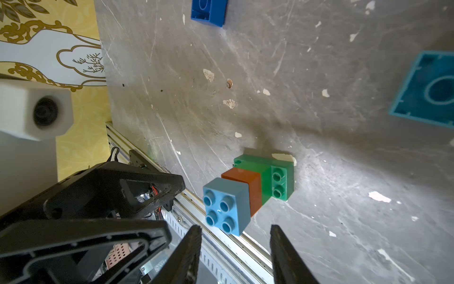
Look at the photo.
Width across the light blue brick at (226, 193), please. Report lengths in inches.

About 1.4 in.

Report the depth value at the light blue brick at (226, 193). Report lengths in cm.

About 11.6 cm.

